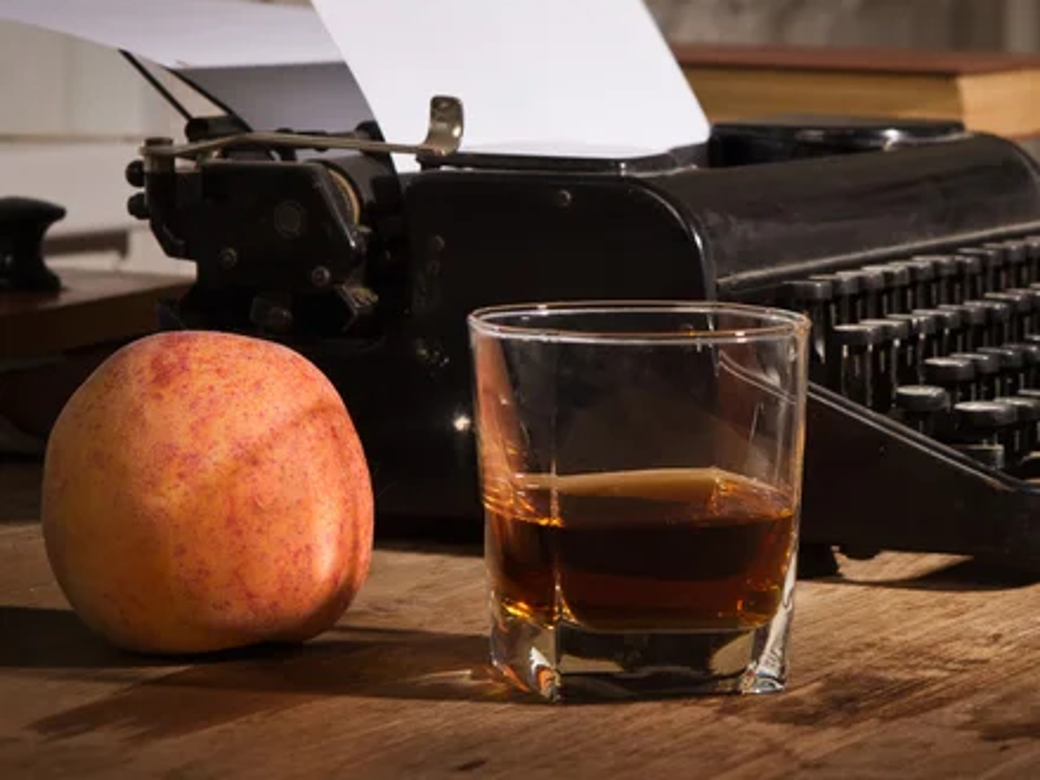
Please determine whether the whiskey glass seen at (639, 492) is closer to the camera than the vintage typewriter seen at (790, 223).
yes
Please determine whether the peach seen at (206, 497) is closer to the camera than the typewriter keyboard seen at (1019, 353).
yes
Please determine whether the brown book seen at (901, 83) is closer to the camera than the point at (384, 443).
no
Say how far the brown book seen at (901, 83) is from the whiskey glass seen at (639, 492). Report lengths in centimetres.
Approximately 56.0 cm.
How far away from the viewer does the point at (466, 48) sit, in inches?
Approximately 48.3 in.
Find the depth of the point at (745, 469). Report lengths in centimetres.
About 96.9 cm.
